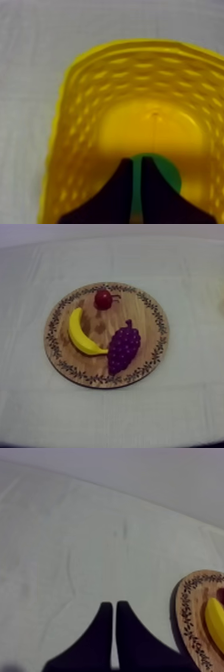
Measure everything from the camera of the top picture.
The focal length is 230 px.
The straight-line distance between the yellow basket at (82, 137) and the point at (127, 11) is 22.5 cm.
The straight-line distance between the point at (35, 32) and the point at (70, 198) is 25.1 cm.
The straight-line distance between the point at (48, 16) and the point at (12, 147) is 20.7 cm.
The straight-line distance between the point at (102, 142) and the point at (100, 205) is 19.2 cm.
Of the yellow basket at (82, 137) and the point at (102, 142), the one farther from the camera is the point at (102, 142).
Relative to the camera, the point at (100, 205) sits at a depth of 7.3 cm.
